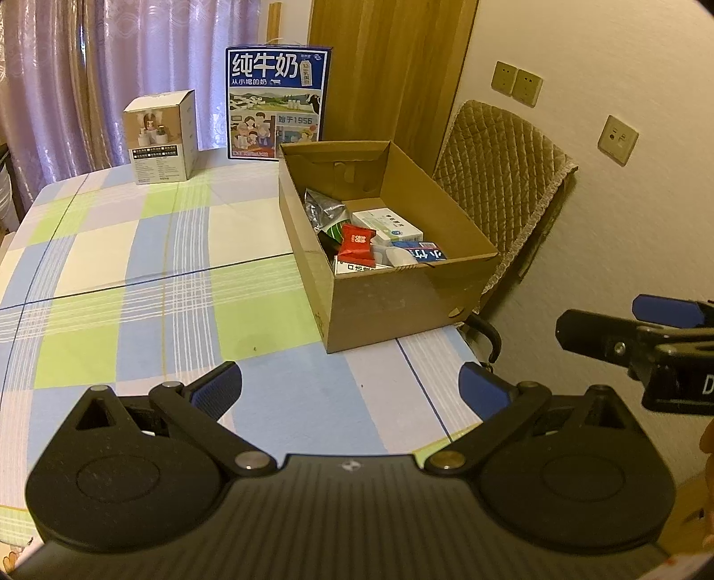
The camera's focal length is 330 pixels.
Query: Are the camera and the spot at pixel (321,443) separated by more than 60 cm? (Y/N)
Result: N
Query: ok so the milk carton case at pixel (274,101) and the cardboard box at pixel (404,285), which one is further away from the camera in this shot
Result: the milk carton case
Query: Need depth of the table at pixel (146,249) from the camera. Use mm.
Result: about 489 mm
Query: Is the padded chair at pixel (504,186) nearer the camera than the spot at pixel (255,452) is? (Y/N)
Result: N
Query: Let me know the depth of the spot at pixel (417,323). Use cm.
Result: about 41.7 cm
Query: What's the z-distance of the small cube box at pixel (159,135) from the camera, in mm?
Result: about 554 mm
